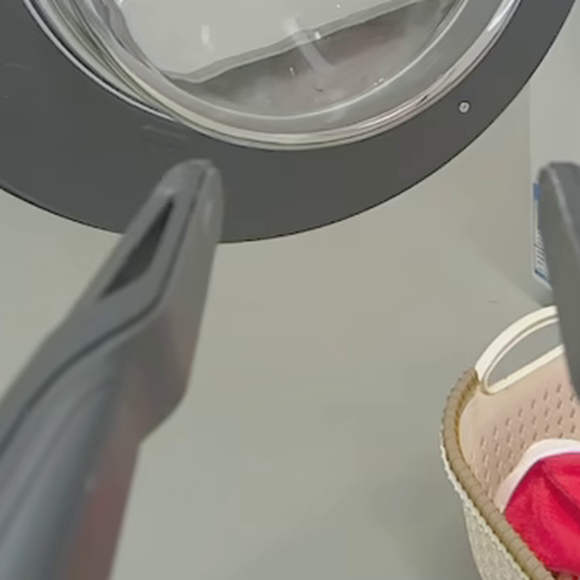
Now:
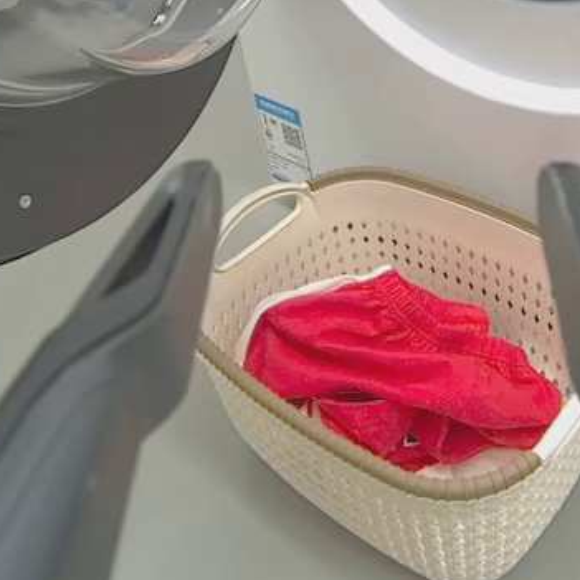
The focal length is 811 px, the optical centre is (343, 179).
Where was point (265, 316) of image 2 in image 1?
[541, 464]
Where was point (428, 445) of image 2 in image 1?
out of view
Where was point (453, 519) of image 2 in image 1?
out of view
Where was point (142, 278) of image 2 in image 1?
on the gripper
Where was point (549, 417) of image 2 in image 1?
out of view
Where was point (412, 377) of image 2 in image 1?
out of view
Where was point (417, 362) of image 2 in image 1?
out of view
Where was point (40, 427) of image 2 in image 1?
on the gripper
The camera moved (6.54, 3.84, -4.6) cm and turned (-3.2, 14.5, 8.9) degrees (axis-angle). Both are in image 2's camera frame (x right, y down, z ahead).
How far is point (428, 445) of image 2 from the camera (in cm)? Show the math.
Match in image 1: out of view, so can't triangulate
Depth ≈ 53.5 cm
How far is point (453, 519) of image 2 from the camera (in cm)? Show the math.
Match in image 1: out of view, so can't triangulate
Depth ≈ 44.5 cm
